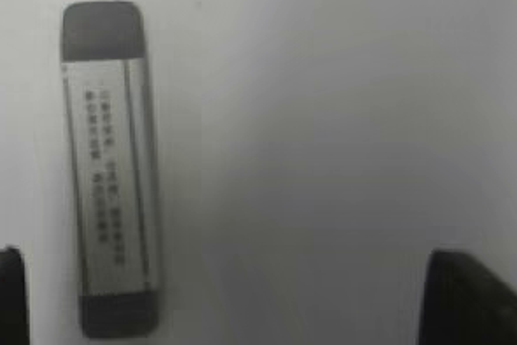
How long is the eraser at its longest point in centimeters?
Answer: 6.8
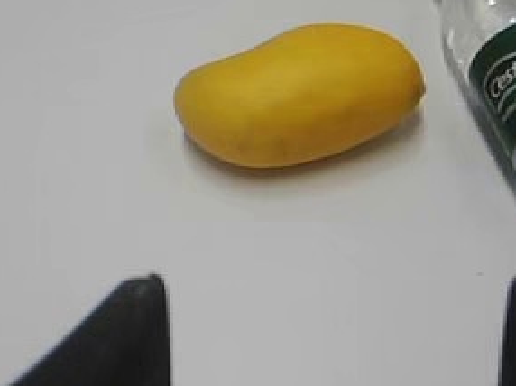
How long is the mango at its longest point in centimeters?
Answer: 11.3
